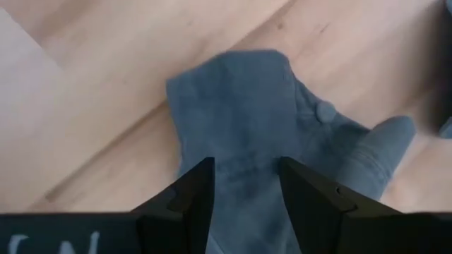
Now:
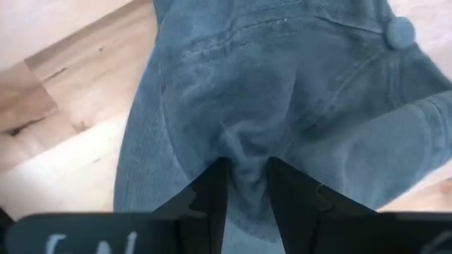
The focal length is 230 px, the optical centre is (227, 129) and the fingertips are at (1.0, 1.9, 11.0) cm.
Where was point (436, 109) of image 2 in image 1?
[368, 159]
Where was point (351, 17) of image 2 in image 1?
[295, 109]
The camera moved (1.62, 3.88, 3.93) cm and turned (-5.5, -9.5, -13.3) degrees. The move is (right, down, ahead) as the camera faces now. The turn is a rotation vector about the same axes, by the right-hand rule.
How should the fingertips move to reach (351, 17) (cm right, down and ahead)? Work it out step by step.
Same point in image 1: (295, 109)
Lens distortion: small
Without the rotation = (295, 109) rotated by (5.5, 9.5, 13.3) degrees = (345, 107)
Shift in y = 107 − 17 = 90 px
Pixels from centre = 107 − 129 = -22 px
Depth = (focal length × move down − pixels from centre × move ahead) ÷ shift = (230 × 3.88 − (-22) × 3.93) ÷ 90 = (892.4 − (-86.46)) ÷ 90 = 978.86 ÷ 90 = 10.9 cm
Right of the camera = (x − centre x) × depth ÷ focal length = (351 − 227) × 10.9 ÷ 230 = 5.9 cm
Down from the camera = (y − centre y) × depth ÷ focal length = (17 − 129) × 10.9 ÷ 230 = -5.3 cm
From the fingertips = (right, down, depth) − fingertips = (5.9, -5.3, 10.9) − (1.0, 1.9, 11.0) = (4.9, -7.2, -0.1) cm
Would closing now pinch that exact spot? no
